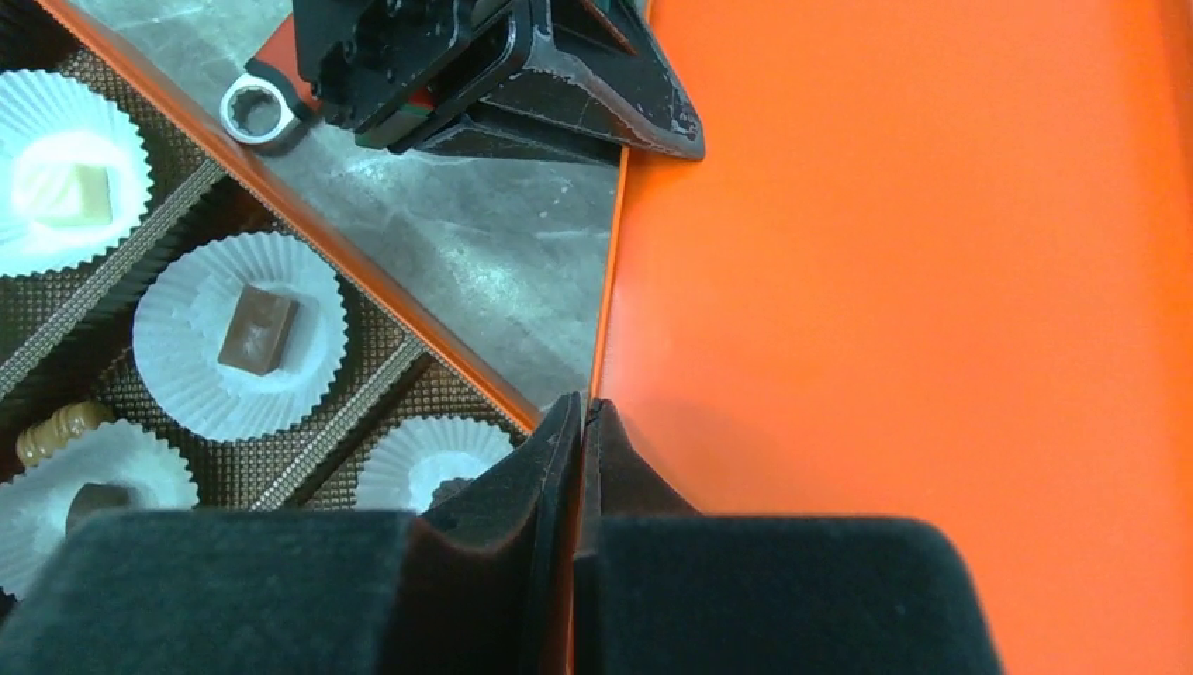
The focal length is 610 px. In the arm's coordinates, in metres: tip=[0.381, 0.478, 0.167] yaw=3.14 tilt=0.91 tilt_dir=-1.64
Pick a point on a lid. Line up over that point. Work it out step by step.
Lid: pixel (901, 310)
Going straight down, the gripper lands at: (572, 383)
Gap right in the image ~ 0.096 m
Gap up in the image ~ 0.028 m
Image right, in the arm's axes = (cos(yaw), sin(yaw)) = (cos(3.14), sin(3.14)) = (-1.000, 0.002)
Image up, in the arm's axes = (-sin(yaw), cos(yaw)) = (-0.002, -1.000)
Move = gap right * image right + gap up * image up = 0.096 * (-1.000, 0.002) + 0.028 * (-0.002, -1.000) = (-0.096, -0.028) m
New position = tip + move = (0.381, 0.478) + (-0.096, -0.028) = (0.285, 0.450) m
Length of the move = sqrt((-0.096)**2 + (-0.028)**2) = 0.100 m
Already lined up (within 0.02 m)? 0.100 >= 0.02, so no
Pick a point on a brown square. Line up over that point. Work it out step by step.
Brown square: pixel (258, 331)
Going straight down, the gripper lands at: (572, 383)
Gap right in the image ~ -0.137 m
Gap up in the image ~ 0.024 m
Image right, in the arm's axes = (cos(yaw), sin(yaw)) = (cos(3.14), sin(3.14)) = (-1.000, 0.002)
Image up, in the arm's axes = (-sin(yaw), cos(yaw)) = (-0.002, -1.000)
Move = gap right * image right + gap up * image up = -0.137 * (-1.000, 0.002) + 0.024 * (-0.002, -1.000) = (0.137, -0.024) m
New position = tip + move = (0.381, 0.478) + (0.137, -0.024) = (0.518, 0.454) m
Length of the move = sqrt(0.137**2 + (-0.024)**2) = 0.139 m
Already lined up (within 0.02 m)? 0.139 >= 0.02, so no
